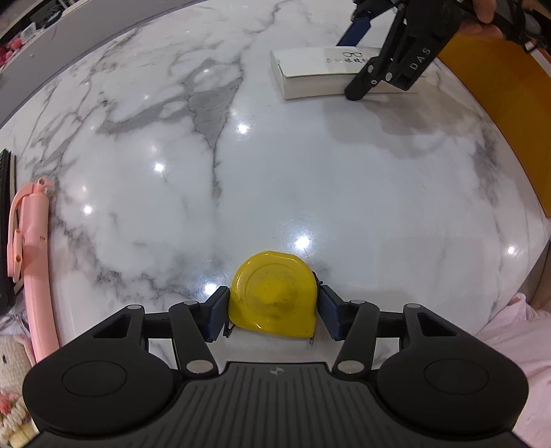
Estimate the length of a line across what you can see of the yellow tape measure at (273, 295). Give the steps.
Physical span ≈ 4.3 cm
Edges: (268, 333), (281, 252)
Apparent span = √((281 - 268)² + (333 - 252)²) = 82 px
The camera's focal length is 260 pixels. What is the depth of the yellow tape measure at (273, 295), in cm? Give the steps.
Distance = focal length · physical span / apparent span = 260 · 4.3 / 82 = 13.6 cm
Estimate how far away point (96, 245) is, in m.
0.164
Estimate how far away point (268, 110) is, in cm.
19.8
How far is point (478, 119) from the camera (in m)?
0.210
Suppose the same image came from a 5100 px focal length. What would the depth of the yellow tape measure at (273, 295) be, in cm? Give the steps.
Distance = focal length · physical span / apparent span = 5100 · 4.3 / 82 = 267.4 cm
